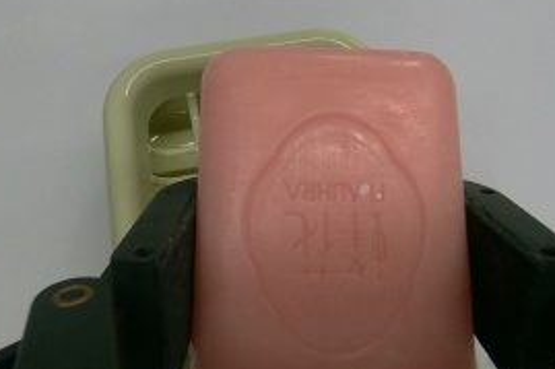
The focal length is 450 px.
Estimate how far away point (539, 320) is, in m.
0.07
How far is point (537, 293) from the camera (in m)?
0.07
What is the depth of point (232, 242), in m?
0.08
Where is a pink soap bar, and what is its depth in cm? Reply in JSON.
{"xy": [333, 334], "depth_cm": 7.6}
